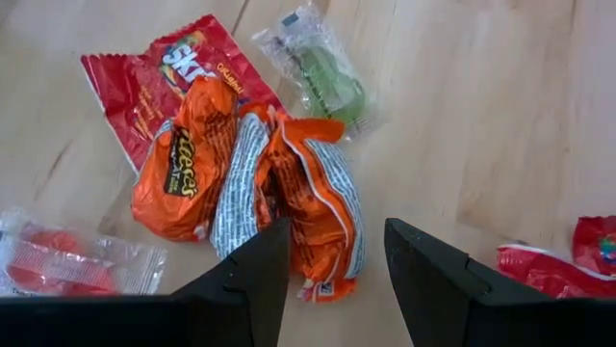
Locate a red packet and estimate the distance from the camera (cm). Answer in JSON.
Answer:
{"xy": [144, 66], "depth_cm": 15.3}

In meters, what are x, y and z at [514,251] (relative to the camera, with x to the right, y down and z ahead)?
(0.083, 0.030, 0.125)

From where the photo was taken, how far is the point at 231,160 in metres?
0.13

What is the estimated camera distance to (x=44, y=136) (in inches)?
5.92

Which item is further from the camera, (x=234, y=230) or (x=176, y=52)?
(x=176, y=52)

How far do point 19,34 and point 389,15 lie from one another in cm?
19.9

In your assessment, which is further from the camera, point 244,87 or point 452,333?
point 244,87

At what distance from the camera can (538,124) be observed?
0.15m

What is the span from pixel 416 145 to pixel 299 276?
8.2 cm

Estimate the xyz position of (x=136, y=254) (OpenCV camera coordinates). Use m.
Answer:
(-0.076, 0.034, 0.135)

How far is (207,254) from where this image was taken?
13.6cm

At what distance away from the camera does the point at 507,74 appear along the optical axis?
0.16 m

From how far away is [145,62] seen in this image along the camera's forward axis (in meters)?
0.15

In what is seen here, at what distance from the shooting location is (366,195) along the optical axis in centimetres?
14.4

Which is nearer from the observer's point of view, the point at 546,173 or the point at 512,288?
the point at 512,288

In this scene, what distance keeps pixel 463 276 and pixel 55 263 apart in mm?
156

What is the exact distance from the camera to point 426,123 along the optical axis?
6.06 inches

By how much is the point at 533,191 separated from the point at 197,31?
184 millimetres

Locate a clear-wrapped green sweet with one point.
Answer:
(327, 78)
